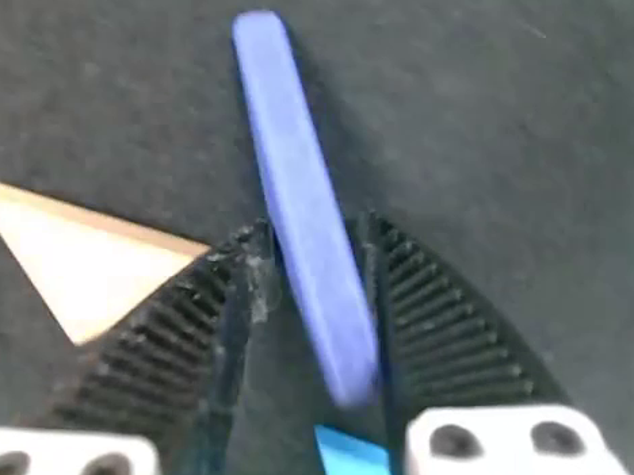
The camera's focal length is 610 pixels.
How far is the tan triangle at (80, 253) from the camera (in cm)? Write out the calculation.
Actual size ≈ 2.4 cm
Edges: (59, 322), (94, 211)
Size in pixels = sqrt((94 - 59)^2 + (322 - 211)^2) = 116 px
Depth = focal length * actual size / size in pixels = 610 * 2.4 / 116 = 12.6 cm
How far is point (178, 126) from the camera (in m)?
0.122
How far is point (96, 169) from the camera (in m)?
0.121
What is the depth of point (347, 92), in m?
0.127
